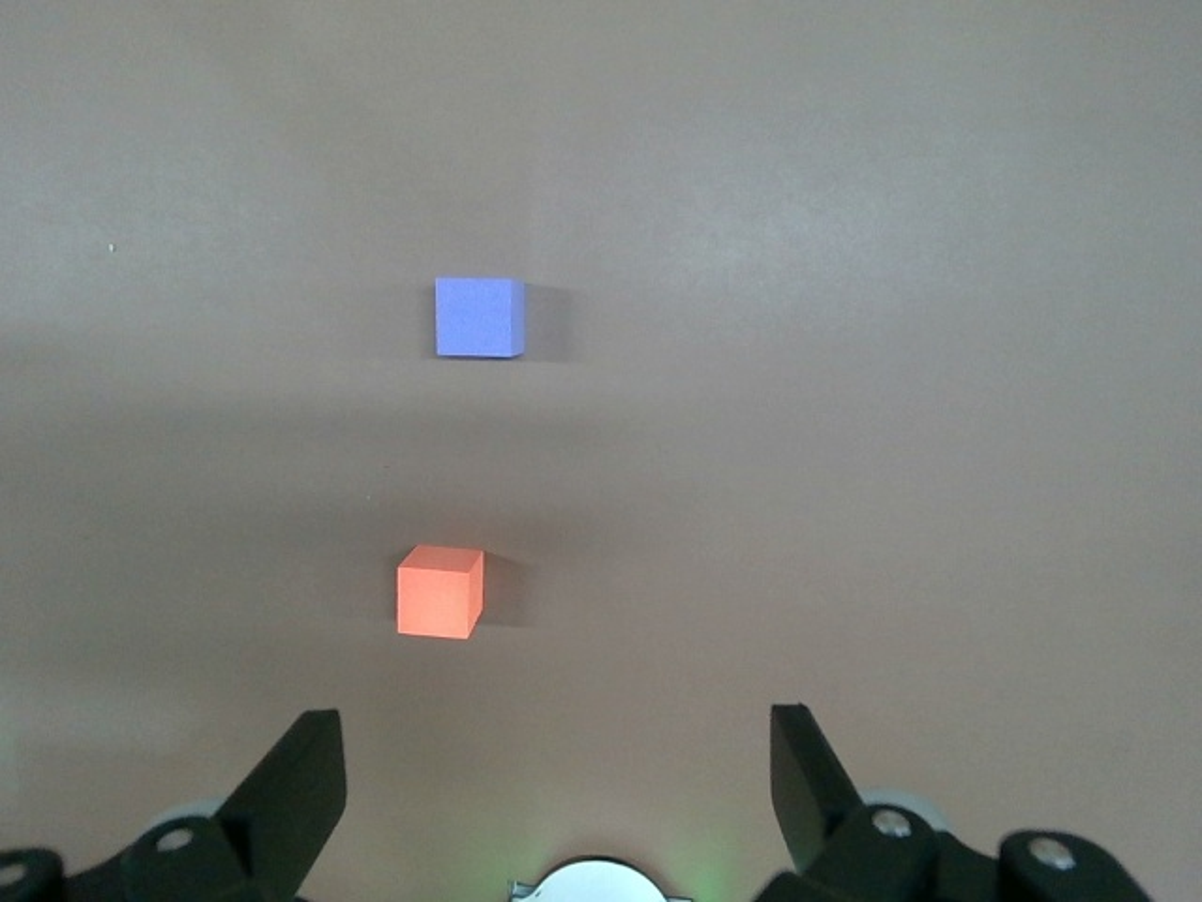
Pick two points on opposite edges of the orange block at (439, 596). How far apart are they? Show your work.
Actual span ≈ 7.8 cm
Endpoints: (438, 635), (442, 547)
Span in pixels = sqrt((442 - 438)^2 + (635 - 547)^2) = 88 px
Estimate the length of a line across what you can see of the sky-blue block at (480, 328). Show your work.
Actual span ≈ 5.8 cm
Endpoints: (480, 279), (480, 356)
Span in pixels = 356 - 279 = 77 px
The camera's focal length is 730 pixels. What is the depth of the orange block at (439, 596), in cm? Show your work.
Distance from the camera = focal length * actual span / span in pixels = 730 * 7.8 / 88 = 64.7 cm
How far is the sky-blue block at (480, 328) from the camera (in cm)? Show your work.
Distance from the camera = focal length * actual span / span in pixels = 730 * 5.8 / 77 = 55.0 cm
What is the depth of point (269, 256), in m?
0.627
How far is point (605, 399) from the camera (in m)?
0.631
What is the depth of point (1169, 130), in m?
0.559
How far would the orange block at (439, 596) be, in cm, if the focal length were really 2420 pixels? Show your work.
Distance from the camera = focal length * actual span / span in pixels = 2420 * 7.8 / 88 = 214.5 cm
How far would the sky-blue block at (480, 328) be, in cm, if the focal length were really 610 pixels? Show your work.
Distance from the camera = focal length * actual span / span in pixels = 610 * 5.8 / 77 = 45.9 cm
